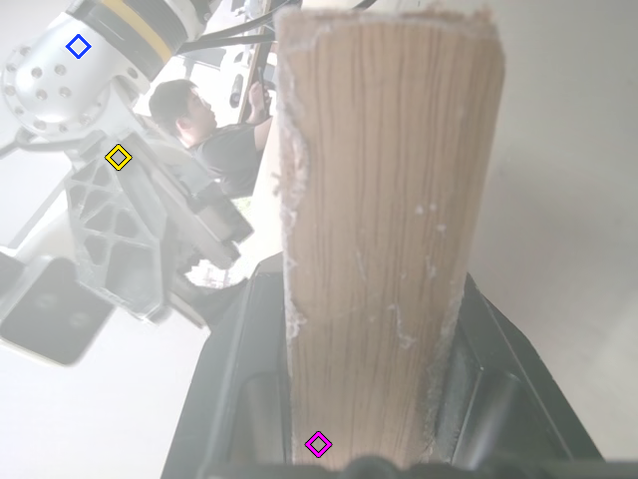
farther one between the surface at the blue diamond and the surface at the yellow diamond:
The surface at the blue diamond.
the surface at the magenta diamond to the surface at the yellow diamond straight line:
12.7 cm.
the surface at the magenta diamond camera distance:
7.3 cm.
